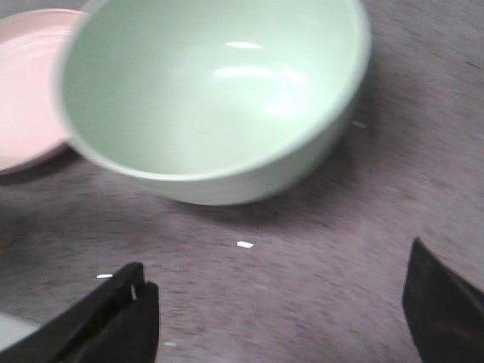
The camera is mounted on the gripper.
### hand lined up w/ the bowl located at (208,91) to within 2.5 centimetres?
no

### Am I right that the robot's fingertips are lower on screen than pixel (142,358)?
no

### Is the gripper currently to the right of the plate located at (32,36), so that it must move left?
yes

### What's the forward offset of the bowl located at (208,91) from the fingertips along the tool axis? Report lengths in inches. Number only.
10.0

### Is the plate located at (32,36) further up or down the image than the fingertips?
up

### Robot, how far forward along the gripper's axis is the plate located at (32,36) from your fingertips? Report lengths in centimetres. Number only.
35.9

